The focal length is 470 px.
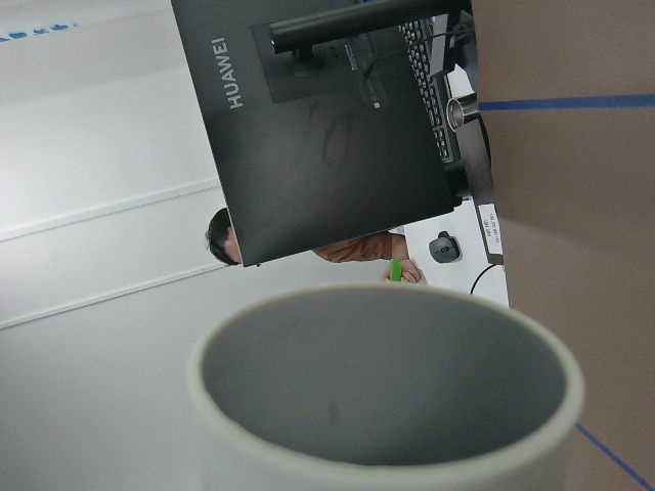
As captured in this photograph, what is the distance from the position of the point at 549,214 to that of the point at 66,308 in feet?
7.998

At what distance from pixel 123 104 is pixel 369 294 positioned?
2.423 m

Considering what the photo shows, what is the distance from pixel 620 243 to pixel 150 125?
7.382 feet

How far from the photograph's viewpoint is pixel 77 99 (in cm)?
220.2

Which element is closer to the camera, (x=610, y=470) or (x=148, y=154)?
(x=610, y=470)

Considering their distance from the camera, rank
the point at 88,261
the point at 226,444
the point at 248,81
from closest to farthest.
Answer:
1. the point at 226,444
2. the point at 248,81
3. the point at 88,261

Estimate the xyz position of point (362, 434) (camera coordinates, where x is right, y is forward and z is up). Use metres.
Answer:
(0.011, 0.147, -0.059)

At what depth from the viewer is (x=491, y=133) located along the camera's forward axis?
1.956ft

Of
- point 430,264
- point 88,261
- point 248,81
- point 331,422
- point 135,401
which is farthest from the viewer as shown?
point 135,401

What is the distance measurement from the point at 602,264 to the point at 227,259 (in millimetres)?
1222

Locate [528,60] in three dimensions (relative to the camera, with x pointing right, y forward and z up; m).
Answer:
(0.209, 0.494, 0.191)

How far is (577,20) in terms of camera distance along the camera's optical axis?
1.369 feet

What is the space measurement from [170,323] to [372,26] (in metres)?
2.202

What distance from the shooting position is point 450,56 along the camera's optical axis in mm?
729

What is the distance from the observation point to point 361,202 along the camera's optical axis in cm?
66.4

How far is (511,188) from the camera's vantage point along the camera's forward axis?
591 millimetres

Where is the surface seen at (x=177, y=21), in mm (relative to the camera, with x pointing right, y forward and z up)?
(-211, 659, 310)

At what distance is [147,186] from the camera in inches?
92.54

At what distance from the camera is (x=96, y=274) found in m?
2.377

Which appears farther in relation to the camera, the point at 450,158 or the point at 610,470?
the point at 450,158

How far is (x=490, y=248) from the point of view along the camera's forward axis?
760 millimetres

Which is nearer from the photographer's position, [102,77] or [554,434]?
[554,434]

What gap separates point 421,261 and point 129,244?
1657mm
